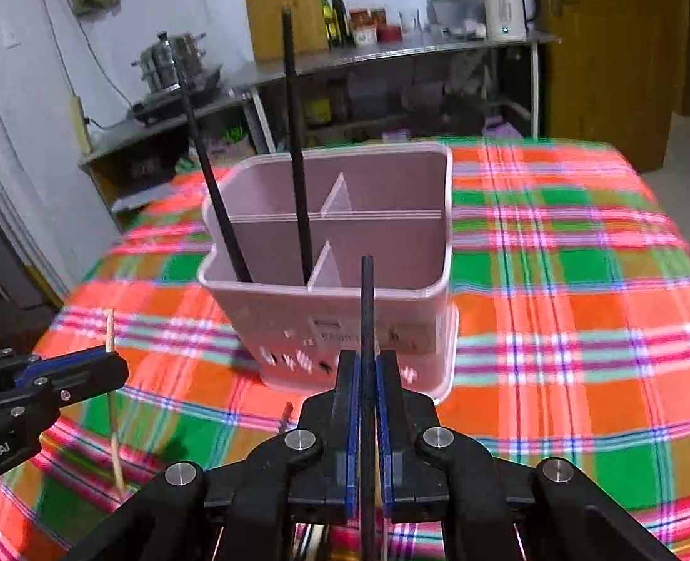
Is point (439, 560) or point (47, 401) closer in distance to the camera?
point (47, 401)

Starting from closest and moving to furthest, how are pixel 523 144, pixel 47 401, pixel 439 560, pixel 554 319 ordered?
pixel 47 401
pixel 439 560
pixel 554 319
pixel 523 144

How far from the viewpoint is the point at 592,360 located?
0.232m

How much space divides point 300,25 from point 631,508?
5.542 ft

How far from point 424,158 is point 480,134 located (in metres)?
1.285

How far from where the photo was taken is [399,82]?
146.4 cm

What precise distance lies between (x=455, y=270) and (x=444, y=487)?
10.99 inches

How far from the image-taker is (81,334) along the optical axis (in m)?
0.370

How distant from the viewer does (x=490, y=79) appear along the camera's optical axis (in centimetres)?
143.5

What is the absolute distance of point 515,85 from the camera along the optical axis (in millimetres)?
1356

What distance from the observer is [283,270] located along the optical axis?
0.825 ft

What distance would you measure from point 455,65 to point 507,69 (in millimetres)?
237

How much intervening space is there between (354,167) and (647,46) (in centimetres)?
184.2

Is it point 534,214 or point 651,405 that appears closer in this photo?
point 651,405

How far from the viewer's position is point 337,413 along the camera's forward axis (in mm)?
91

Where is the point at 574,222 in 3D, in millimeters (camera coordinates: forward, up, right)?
(331, 56, 228)

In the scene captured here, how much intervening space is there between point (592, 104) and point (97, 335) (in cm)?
180.3

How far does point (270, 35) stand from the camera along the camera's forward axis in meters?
1.354

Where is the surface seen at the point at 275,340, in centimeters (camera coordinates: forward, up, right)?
(24.3, -3.8, -4.4)

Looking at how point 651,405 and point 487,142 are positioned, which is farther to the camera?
point 487,142

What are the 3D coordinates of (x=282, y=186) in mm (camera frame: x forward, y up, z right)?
(266, 66, -44)

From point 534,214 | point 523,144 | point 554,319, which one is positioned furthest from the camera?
point 523,144

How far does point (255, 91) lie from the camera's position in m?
1.150
